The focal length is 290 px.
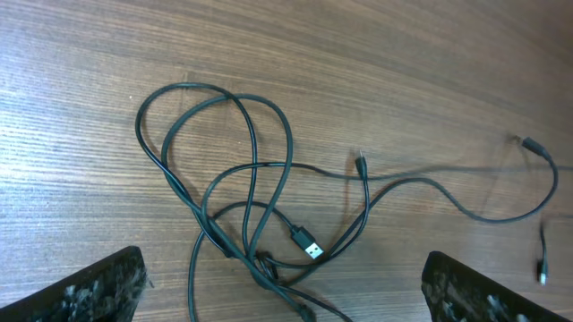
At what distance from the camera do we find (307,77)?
0.278 meters

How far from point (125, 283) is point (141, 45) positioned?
198 millimetres

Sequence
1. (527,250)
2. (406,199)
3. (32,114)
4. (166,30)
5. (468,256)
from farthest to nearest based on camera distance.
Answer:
(527,250)
(468,256)
(406,199)
(166,30)
(32,114)

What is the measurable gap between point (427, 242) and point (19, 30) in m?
0.396

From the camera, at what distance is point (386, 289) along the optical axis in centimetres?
28.8

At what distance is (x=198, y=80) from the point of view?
0.237m

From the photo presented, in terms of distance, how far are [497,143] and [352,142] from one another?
232 millimetres

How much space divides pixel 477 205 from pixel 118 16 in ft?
1.377

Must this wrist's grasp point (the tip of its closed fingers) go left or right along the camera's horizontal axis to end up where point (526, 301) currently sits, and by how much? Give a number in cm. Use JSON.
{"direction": "right", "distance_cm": 5.3}

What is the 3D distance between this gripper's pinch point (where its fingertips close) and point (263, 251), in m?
0.156

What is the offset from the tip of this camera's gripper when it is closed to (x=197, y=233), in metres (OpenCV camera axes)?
(-0.069, 0.022, 0.130)

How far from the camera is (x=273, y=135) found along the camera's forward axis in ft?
0.846

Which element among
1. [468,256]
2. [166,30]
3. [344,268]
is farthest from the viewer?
[468,256]

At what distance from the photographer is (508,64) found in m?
0.409

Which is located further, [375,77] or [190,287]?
[375,77]

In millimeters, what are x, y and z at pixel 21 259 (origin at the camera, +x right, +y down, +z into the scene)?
(-168, 62, 182)

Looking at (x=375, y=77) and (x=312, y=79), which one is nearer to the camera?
(x=312, y=79)

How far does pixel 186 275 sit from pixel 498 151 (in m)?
0.402

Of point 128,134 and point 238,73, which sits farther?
point 238,73

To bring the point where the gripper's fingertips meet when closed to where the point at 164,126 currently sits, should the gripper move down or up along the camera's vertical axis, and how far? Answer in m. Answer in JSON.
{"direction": "up", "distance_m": 0.061}

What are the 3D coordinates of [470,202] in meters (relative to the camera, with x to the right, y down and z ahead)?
(0.221, 0.049, 0.349)

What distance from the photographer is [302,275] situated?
0.255 meters

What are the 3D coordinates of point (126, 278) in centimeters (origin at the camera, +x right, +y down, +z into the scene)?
(-4.7, 3.4, 8.5)

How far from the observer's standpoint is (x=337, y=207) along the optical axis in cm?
27.5

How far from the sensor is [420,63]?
33.9cm

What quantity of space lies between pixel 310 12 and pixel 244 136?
0.144m

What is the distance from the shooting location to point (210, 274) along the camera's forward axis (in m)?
0.226
